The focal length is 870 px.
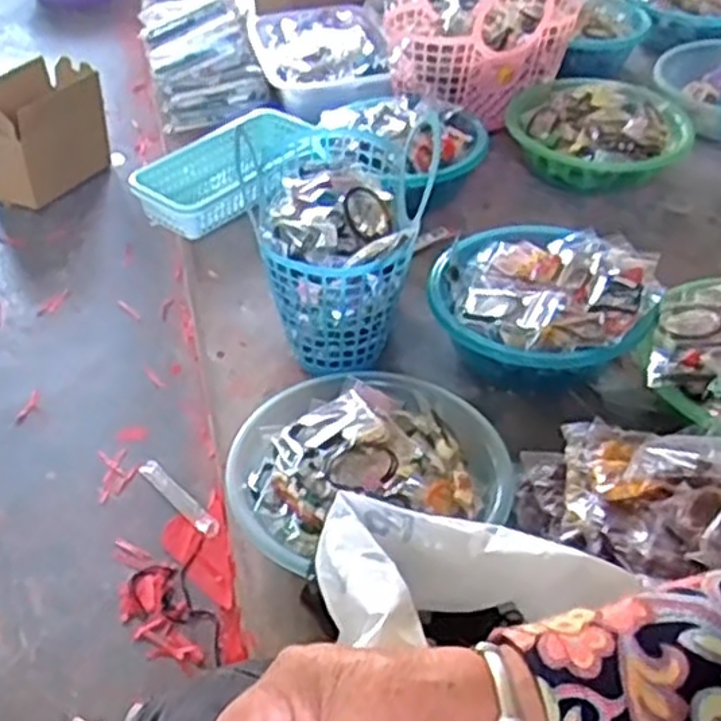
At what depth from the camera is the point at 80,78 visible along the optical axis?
153.9cm

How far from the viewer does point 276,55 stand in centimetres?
148.1

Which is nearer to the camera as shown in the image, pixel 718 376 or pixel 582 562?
pixel 582 562

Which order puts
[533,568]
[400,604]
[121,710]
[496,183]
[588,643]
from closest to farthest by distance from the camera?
[588,643] < [400,604] < [533,568] < [121,710] < [496,183]

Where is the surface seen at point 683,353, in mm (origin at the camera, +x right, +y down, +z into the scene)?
(306, -4, 865)

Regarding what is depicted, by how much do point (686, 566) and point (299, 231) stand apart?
0.46 meters

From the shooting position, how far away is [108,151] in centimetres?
167.3

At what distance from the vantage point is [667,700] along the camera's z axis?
31.1 cm

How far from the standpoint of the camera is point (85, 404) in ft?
3.91

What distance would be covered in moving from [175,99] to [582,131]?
2.047ft

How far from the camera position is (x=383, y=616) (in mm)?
548

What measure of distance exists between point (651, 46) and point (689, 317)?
2.696ft

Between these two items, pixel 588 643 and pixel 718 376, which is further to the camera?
pixel 718 376

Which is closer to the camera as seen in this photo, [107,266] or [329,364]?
[329,364]

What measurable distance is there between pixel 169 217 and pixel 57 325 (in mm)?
306

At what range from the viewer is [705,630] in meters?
0.33

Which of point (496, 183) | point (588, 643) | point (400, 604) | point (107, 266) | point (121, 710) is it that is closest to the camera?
point (588, 643)

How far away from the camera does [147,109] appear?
5.955 feet

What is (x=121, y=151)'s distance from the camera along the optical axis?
5.674 feet

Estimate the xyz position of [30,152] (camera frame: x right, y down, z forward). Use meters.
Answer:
(-0.569, -0.357, 1.496)

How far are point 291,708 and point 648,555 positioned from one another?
0.45m

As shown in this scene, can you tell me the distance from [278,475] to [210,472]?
1.158 ft

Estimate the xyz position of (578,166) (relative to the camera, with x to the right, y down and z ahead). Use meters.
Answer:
(0.286, -0.254, 1.212)
